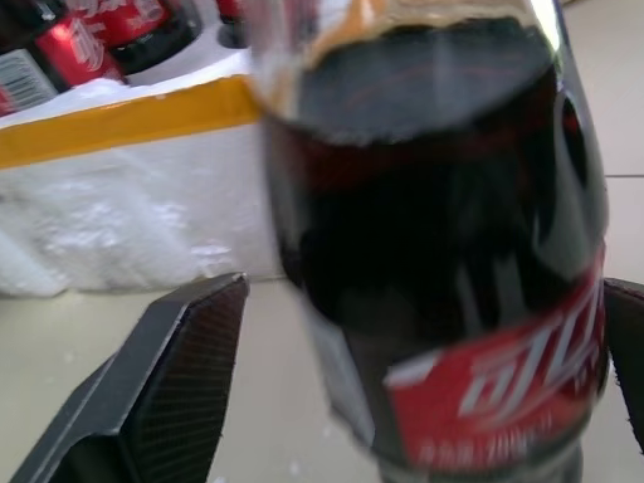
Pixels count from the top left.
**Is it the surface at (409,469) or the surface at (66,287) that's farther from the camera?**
The surface at (66,287)

